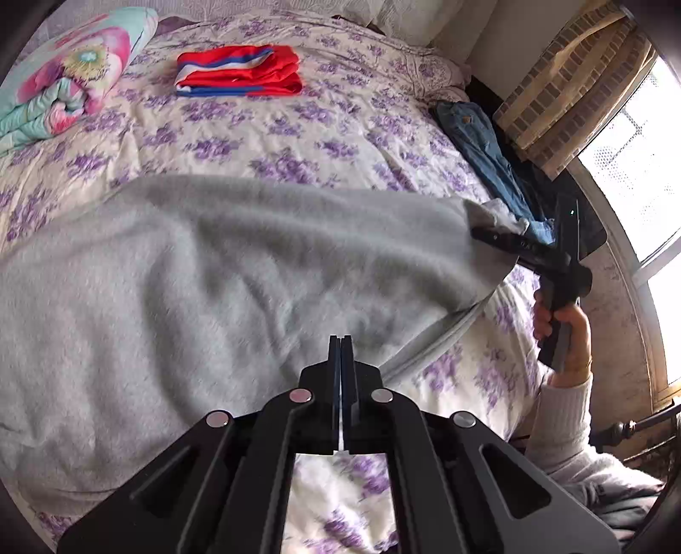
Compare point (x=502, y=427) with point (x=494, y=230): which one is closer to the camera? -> point (x=502, y=427)
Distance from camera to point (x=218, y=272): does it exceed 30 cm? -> Nope.
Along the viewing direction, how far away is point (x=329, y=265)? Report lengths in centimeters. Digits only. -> 20.2
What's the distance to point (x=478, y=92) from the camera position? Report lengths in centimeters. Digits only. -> 67.2
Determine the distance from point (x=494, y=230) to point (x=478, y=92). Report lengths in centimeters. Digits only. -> 80.0
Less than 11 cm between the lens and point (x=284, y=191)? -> Nope.
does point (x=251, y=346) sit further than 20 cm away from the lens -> Nope.
